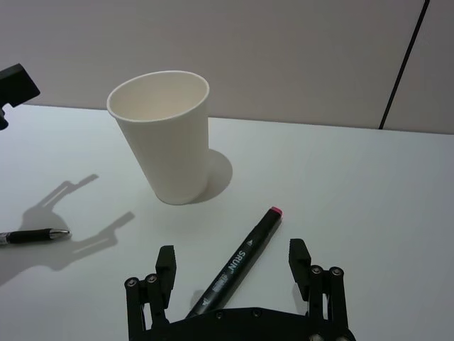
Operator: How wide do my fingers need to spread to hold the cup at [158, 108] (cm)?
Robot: Just about 7.4 centimeters.
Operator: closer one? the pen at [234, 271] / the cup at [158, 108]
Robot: That's the pen.
